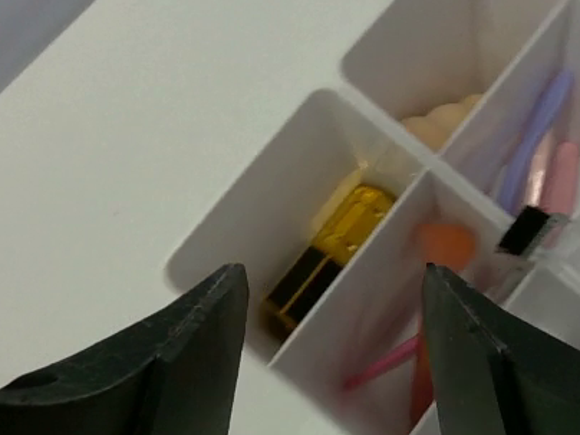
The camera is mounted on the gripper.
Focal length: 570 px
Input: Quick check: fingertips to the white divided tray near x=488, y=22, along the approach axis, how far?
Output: about 16.3 cm
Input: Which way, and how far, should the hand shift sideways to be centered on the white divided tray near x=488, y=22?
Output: 7.5 cm right
